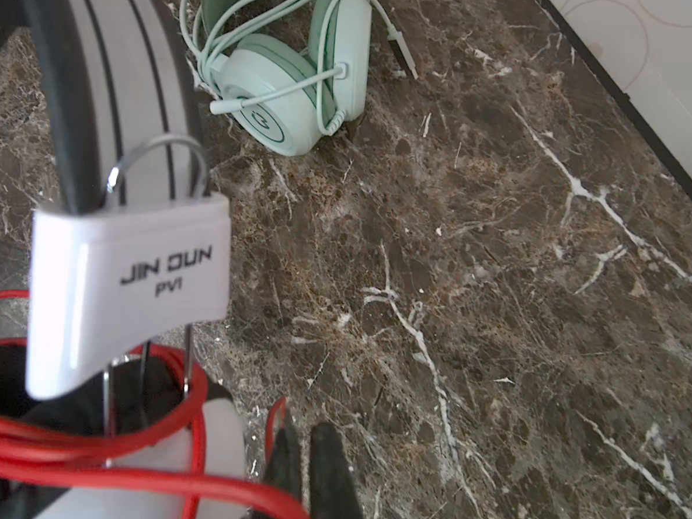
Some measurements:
(1) Give the depth of the white yoke at x=129, y=276 relative to the camera. A rough figure will do.
Solution: 8 centimetres.
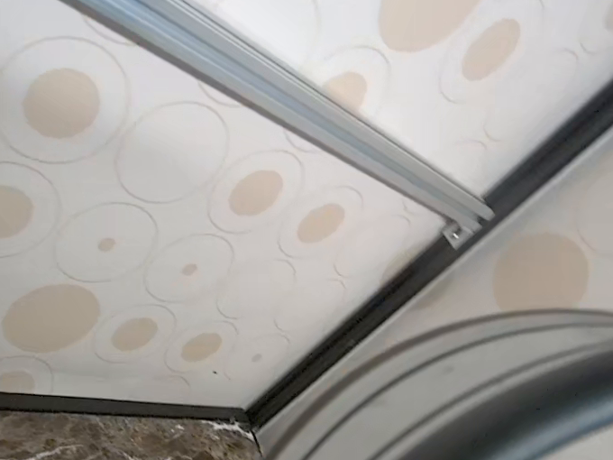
(2) Give the depth of pixel x=611, y=51 relative to the camera. A rough figure will do.
Solution: 73 centimetres.
